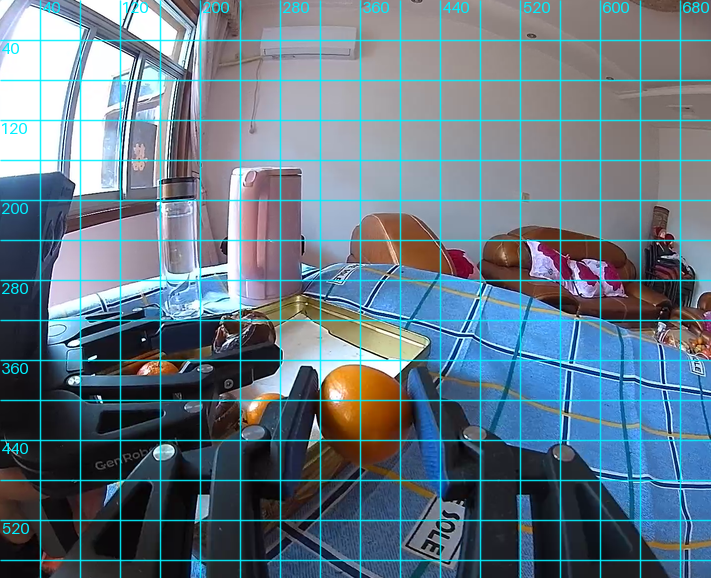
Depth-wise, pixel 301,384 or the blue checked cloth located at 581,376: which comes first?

pixel 301,384

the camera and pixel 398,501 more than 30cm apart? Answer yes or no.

no

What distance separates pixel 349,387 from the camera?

about 10.2cm

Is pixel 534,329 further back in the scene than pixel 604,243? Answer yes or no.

no

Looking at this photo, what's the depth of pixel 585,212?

about 254.1cm

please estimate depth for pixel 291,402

about 9.2cm

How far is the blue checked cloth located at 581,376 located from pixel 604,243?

about 321.5cm

